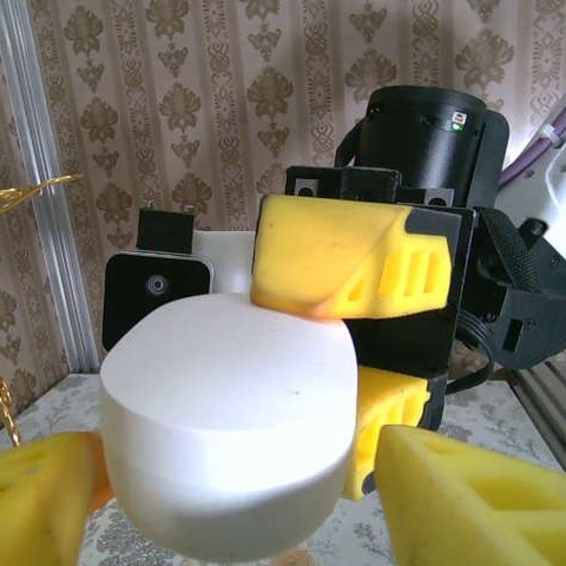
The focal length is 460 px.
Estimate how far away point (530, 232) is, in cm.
23.8
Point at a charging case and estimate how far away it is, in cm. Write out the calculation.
Location: (229, 394)
Edge pixels: (101, 428), (354, 428)
Size in the image = 354 − 101 = 253 px
True size ≈ 4.0 cm
Distance = focal length × true size ÷ size in the image = 460 × 4.0 ÷ 253 = 7.3 cm
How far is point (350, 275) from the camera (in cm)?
8.6
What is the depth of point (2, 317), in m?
0.710
